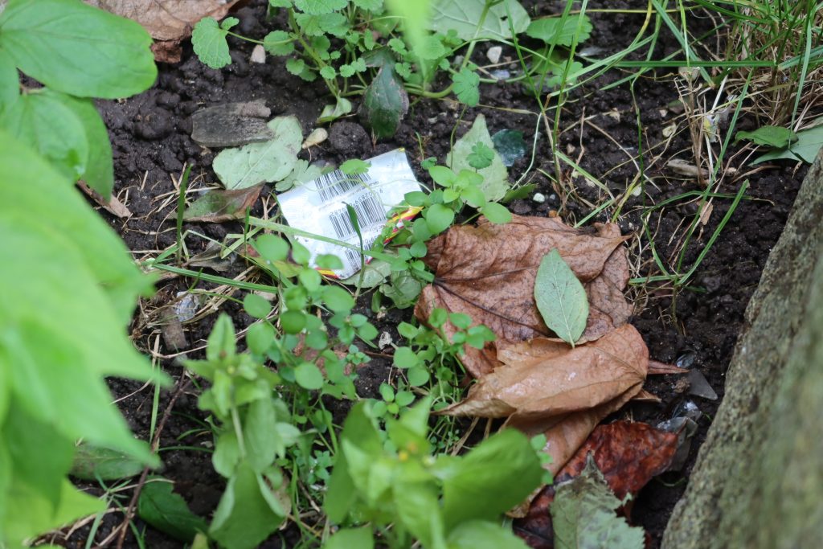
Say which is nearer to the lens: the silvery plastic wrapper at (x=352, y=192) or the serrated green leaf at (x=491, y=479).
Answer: the serrated green leaf
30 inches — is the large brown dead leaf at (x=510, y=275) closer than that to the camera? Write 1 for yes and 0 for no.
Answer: 1
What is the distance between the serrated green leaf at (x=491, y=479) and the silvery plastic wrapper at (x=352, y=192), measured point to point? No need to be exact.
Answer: ~8 inches
